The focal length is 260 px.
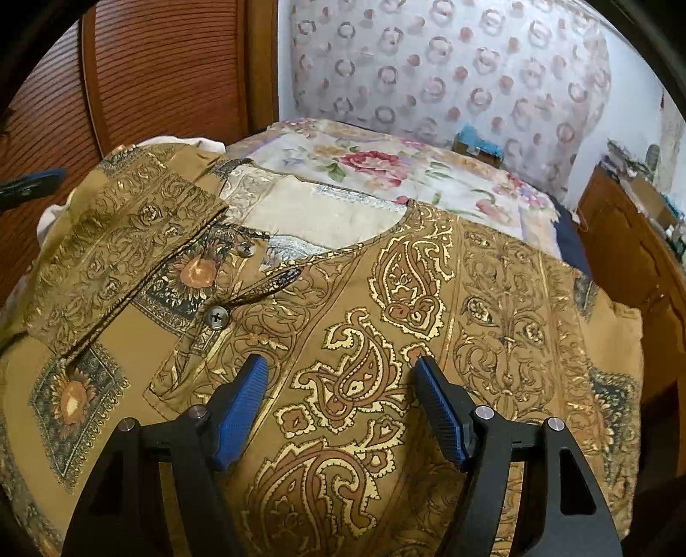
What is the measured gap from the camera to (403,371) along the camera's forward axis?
0.121m

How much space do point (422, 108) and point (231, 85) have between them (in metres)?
1.223

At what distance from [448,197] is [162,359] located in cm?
84.2

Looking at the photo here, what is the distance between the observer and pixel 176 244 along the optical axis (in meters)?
0.188

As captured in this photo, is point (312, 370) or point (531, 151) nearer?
point (312, 370)

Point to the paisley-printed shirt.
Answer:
(386, 326)

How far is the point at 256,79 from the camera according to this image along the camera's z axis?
90.2 cm

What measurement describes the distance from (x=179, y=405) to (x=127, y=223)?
0.193 metres

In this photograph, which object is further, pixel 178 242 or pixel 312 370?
pixel 178 242

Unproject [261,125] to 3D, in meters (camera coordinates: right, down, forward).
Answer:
(-0.428, -0.857, 1.141)

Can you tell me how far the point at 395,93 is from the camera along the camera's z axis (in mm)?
1411

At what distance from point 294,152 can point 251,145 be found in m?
0.179

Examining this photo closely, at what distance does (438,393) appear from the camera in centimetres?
8.2

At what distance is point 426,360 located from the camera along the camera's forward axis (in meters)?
0.100

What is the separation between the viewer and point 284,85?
5.331ft

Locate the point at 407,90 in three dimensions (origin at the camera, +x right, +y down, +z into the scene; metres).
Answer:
(0.424, -1.335, 1.364)

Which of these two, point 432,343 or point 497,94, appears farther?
point 497,94

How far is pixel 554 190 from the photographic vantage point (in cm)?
130.2
